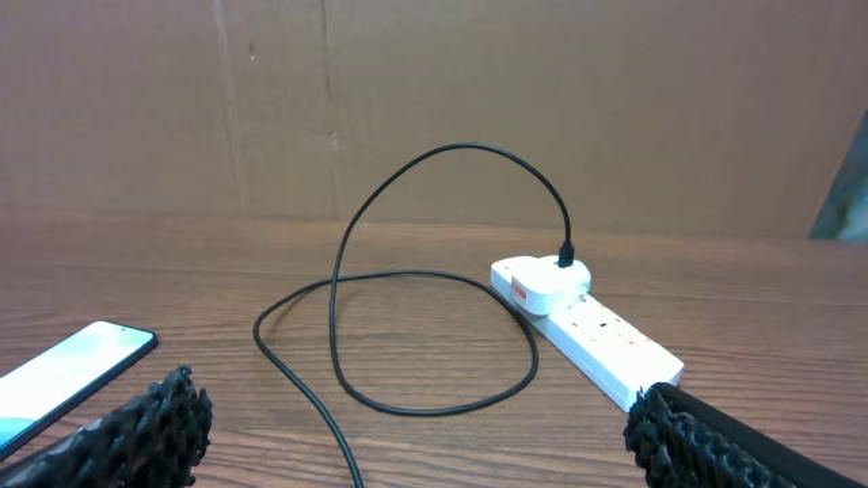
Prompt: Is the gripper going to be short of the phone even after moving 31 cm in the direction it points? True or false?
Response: false

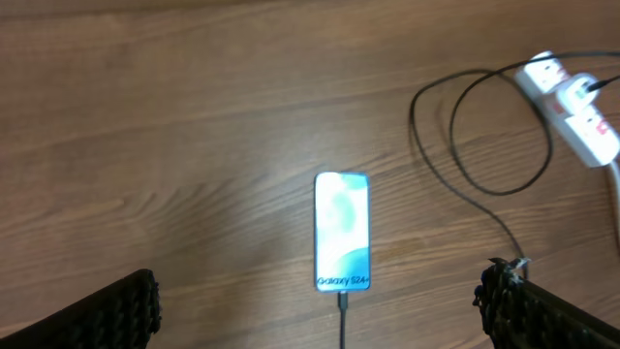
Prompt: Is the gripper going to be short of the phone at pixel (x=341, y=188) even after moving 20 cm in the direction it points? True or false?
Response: true

